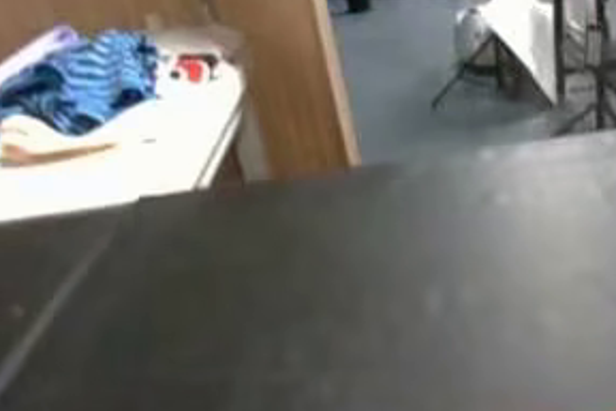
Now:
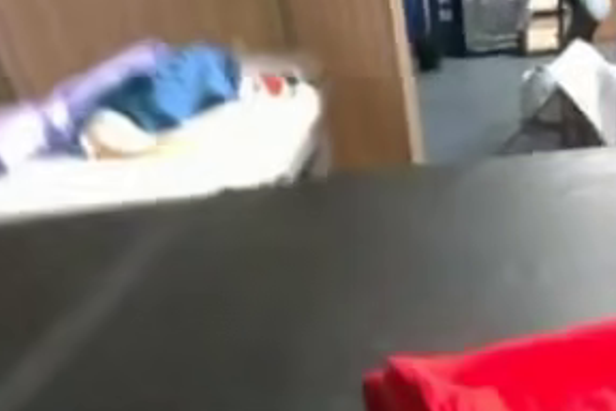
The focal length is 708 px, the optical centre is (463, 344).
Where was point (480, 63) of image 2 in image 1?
[411, 1]
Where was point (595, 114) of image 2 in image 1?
[530, 60]
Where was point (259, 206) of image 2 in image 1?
[186, 220]
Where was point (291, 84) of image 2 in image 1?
[212, 65]
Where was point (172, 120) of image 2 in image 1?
[87, 120]
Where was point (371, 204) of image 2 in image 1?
[301, 216]
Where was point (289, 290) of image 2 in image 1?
[225, 323]
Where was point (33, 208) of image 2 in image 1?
out of view
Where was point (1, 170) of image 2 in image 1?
out of view
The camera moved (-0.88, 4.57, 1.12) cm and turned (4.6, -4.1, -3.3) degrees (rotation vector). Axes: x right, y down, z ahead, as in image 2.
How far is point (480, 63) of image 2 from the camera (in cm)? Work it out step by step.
In image 1: (411, 1)
Lens distortion: small
Corrected for the turn = (411, 1) rotated by (-4.6, 4.1, 3.3) degrees = (480, 68)
Shift in y = 68 - 63 = 5 px, too small to triangulate
Depth by eye ~ 543.5 cm
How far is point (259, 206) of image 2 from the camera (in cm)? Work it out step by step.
In image 1: (186, 220)
Lens distortion: small
Corrected for the turn = (186, 220) rotated by (-4.6, 4.1, 3.3) degrees = (251, 266)
Shift in y = 266 - 206 = 60 px
Pixels from centre = 266 - 344 = -78 px
Depth = (focal length * move down - pixels from centre * move ahead) / shift = (708 * 4.57 - (-78) * 1.12) / 60 = (3235.56 - (-87.36)) / 60 = 3322.92 / 60 = 55.4 cm
